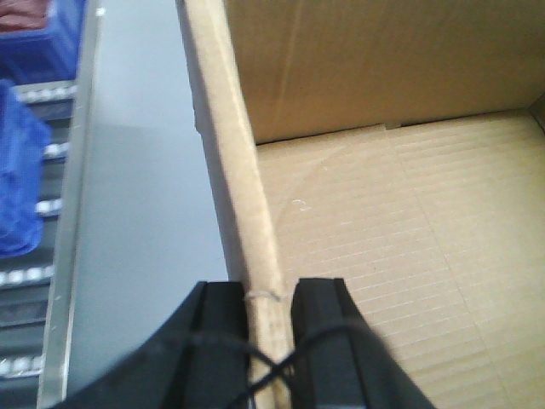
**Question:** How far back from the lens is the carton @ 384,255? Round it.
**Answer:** 31 cm

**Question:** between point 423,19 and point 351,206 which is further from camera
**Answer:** Point 351,206

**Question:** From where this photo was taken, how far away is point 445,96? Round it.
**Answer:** 33 cm

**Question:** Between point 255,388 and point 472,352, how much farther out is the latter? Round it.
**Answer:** 21 cm

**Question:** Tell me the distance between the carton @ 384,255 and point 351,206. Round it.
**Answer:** 4 cm

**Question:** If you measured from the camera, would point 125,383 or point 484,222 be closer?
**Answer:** Point 125,383

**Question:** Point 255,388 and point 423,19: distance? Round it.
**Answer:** 25 cm

